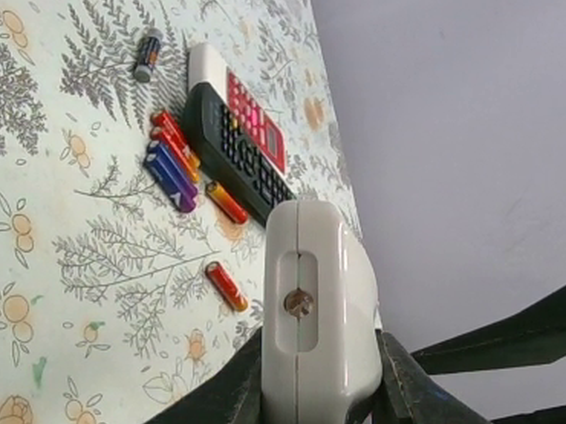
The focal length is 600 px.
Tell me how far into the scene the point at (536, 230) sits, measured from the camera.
75.4 cm.
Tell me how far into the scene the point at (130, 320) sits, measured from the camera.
31.0 cm.
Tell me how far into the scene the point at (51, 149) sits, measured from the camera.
29.1 cm.
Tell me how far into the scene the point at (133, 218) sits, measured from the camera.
33.6 cm.
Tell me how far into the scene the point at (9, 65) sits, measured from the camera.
28.1 cm.
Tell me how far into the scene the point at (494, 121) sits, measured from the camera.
77.3 cm.
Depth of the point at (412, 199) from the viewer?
81.1 cm.
